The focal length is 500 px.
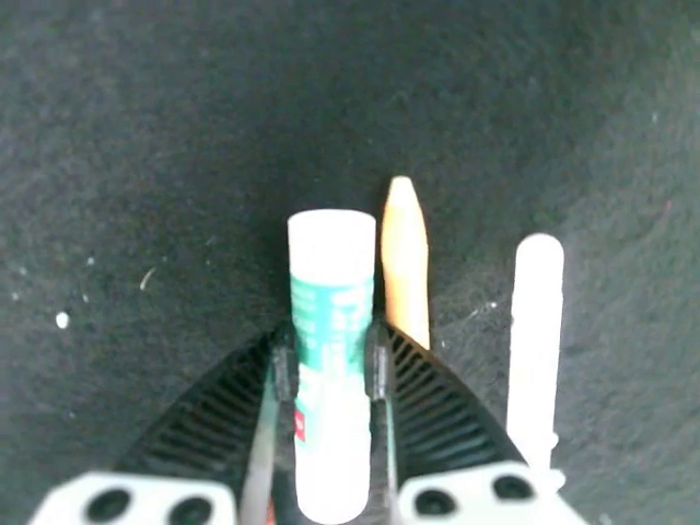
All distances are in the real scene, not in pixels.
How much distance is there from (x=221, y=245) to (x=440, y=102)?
0.224 feet

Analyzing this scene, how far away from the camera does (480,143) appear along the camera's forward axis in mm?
129

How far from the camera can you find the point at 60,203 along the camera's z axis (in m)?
0.127

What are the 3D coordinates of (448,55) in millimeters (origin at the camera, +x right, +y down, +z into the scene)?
(25, -48, 121)

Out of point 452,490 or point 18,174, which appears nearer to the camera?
point 452,490

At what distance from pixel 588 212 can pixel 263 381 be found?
3.86 inches

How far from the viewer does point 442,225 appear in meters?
0.136

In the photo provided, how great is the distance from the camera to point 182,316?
0.141 metres

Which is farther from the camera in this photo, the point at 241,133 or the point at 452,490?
the point at 241,133

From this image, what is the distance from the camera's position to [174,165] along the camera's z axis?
0.126 meters

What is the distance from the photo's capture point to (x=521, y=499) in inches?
2.99

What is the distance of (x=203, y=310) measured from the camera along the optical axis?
0.461 feet

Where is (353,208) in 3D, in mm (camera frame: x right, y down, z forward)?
(2, -12, 133)

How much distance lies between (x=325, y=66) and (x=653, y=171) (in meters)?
0.092

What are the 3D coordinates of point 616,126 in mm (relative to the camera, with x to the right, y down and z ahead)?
(70, -33, 130)

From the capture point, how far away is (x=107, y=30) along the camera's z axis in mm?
114

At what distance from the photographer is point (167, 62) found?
11.7 centimetres

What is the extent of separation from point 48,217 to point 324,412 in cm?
8.7

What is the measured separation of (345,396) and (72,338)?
7.9 centimetres

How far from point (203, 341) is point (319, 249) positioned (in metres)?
0.051

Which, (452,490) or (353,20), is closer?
(452,490)
